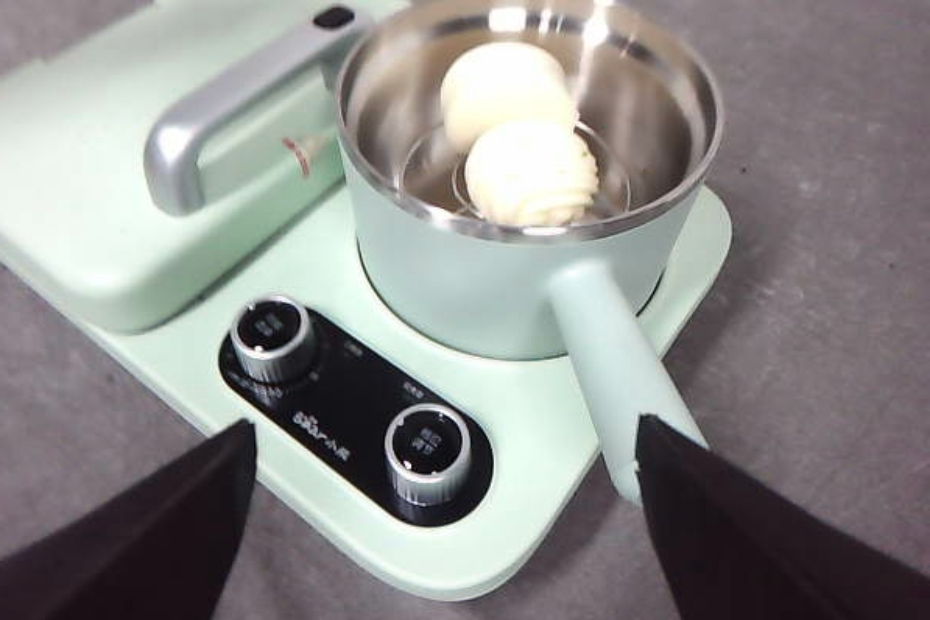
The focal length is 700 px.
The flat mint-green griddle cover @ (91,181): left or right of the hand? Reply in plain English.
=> Relative to my fingers, the flat mint-green griddle cover @ (91,181) is on my left.
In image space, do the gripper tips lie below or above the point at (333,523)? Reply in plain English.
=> The gripper tips appear above the point at (333,523) in the 2D image.
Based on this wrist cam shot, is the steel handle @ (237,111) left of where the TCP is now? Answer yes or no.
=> Yes.
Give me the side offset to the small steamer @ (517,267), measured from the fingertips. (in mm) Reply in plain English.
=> The horizontal offset in the image from the tool tip to the small steamer @ (517,267) is 26 millimeters right.
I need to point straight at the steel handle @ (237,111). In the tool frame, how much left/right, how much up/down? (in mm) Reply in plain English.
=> Aligning the claw with the steel handle @ (237,111) in the gripper frame takes 91 millimeters left and 26 millimeters up.
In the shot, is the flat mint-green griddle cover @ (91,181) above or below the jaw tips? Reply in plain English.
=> The flat mint-green griddle cover @ (91,181) appears above the jaw tips in the shot.
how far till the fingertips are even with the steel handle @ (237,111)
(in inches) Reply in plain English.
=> The gripper's remaining advance to be level with the steel handle @ (237,111) is 8 inches.
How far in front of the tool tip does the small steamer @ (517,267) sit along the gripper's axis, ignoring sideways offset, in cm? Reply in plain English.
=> To be level with the small steamer @ (517,267), the gripper must still advance 13 centimeters.
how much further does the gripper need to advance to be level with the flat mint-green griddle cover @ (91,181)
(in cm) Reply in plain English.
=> Measured along the approach axis, the fingertips are short of the flat mint-green griddle cover @ (91,181) by 22 centimeters.
